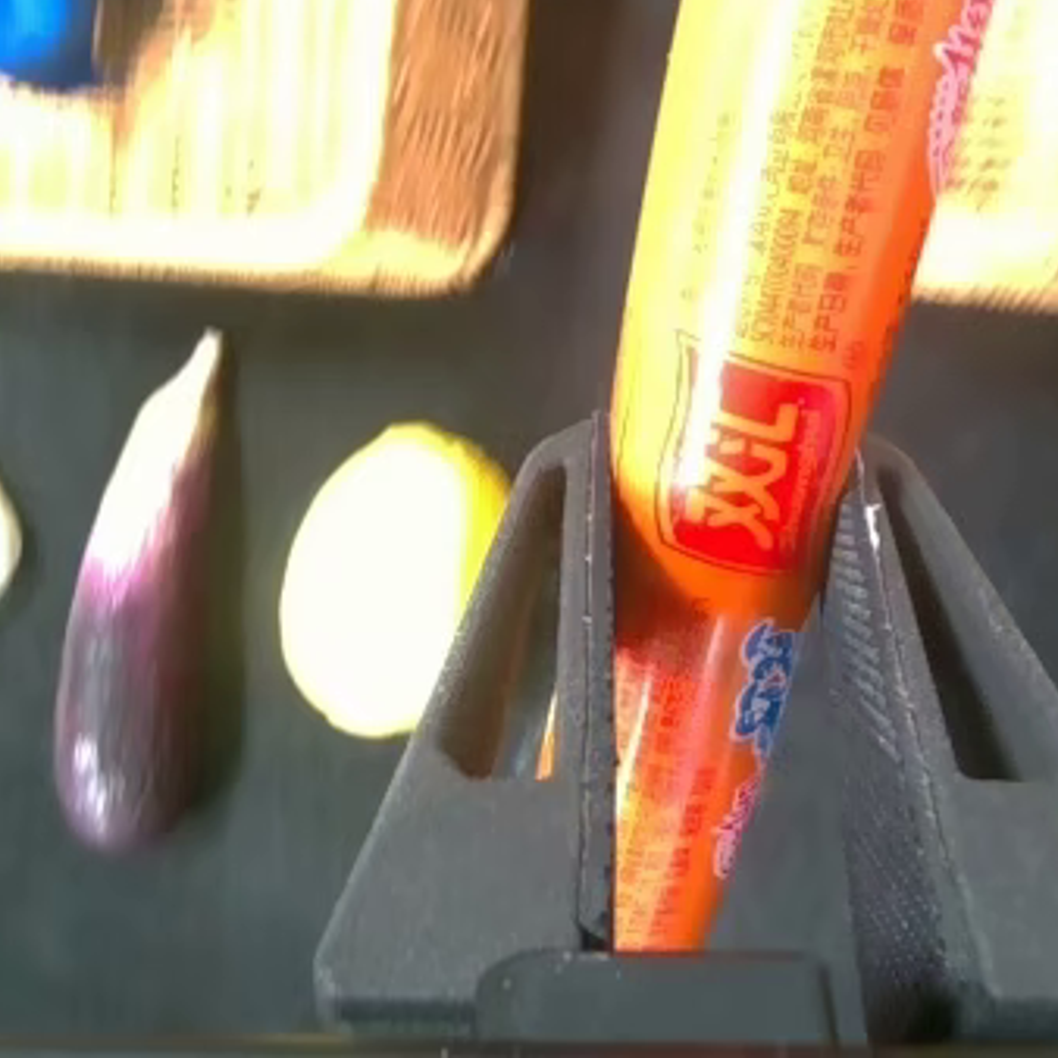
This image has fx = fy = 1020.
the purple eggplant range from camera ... 0.330m.
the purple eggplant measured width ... 0.037m.
